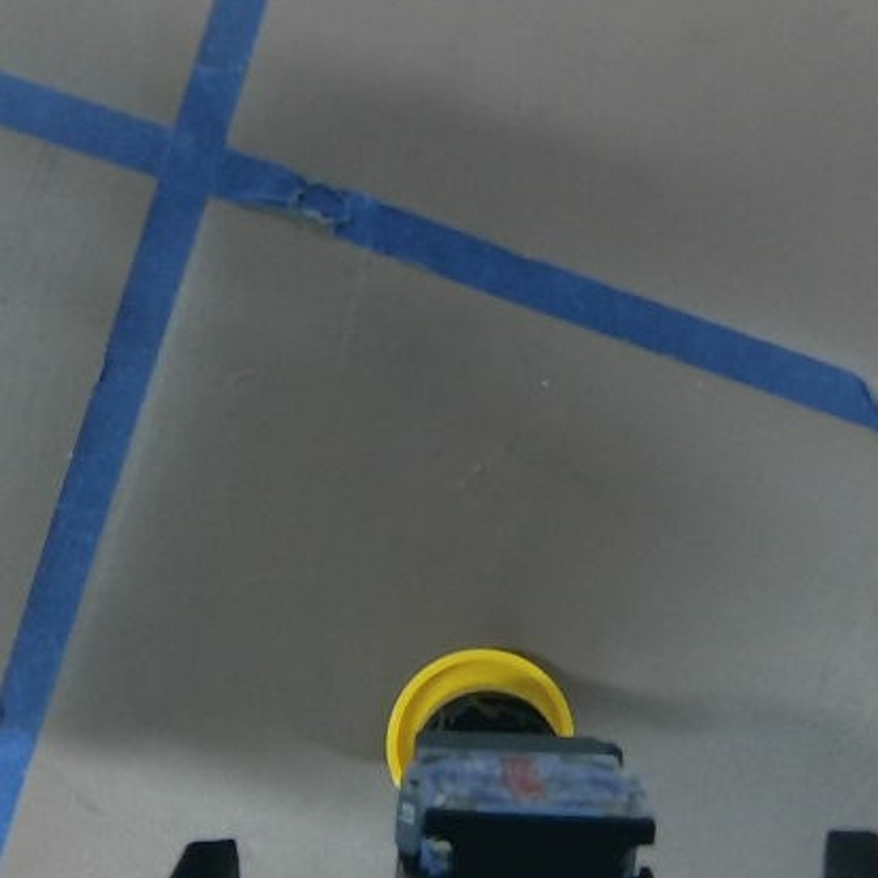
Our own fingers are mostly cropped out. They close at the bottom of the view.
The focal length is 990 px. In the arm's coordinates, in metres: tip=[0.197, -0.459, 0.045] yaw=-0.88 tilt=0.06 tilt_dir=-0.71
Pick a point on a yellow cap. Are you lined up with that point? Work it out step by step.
Yellow cap: pixel (465, 672)
Where the gripper would land: (525, 858)
Gap right in the image ≈ -0.006 m
Gap up in the image ≈ 0.019 m
Image right, in the arm's axes = (cos(yaw), sin(yaw)) = (cos(-0.88), sin(-0.88)) = (0.637, -0.771)
Image up, in the arm's axes = (-sin(yaw), cos(yaw)) = (0.771, 0.637)
Move = gap right × image right + gap up × image up = -0.006 × (0.637, -0.771) + 0.019 × (0.771, 0.637) = (0.011, 0.017) m
New position = tip + move = (0.197, -0.459) + (0.011, 0.017) = (0.208, -0.442) m
Distance to move = √(0.011² + 0.017²) = 0.02025 m
Lined up (within 0.02 m)? 0.02025 ≥ 0.02, so no
